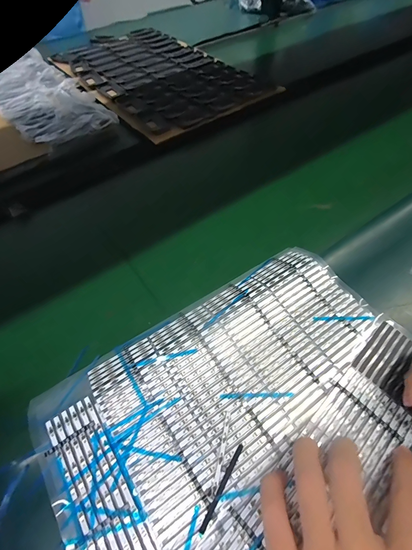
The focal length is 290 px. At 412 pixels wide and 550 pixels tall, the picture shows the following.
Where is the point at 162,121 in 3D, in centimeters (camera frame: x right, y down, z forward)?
(-7.6, -26.4, 49.8)

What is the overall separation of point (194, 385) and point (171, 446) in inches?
1.90

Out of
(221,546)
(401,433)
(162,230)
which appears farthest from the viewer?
(162,230)

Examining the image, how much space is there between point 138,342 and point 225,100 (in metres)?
0.486

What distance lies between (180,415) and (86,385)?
86 millimetres

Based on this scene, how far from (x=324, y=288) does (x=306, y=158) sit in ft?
1.321

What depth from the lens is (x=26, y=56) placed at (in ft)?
2.099

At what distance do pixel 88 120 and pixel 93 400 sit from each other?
1.494 ft

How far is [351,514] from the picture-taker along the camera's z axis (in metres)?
0.173

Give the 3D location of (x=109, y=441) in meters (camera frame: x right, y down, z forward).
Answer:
(-0.076, 0.131, 0.228)

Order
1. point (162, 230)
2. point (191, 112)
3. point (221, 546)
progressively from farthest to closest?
point (191, 112), point (162, 230), point (221, 546)

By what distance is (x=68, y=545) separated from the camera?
0.197m

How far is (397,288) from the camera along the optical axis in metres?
0.306

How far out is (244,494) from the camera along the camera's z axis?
0.687ft

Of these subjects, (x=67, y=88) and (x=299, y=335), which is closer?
(x=299, y=335)

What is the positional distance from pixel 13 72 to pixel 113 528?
791 millimetres

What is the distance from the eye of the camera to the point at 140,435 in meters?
0.231

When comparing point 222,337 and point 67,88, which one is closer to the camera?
point 222,337

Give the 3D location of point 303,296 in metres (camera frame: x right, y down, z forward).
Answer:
(0.099, 0.022, 0.295)

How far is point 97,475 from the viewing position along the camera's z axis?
217 mm

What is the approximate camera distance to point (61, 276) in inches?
13.12

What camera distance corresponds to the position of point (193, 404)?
242 mm

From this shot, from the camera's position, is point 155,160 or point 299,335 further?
point 155,160
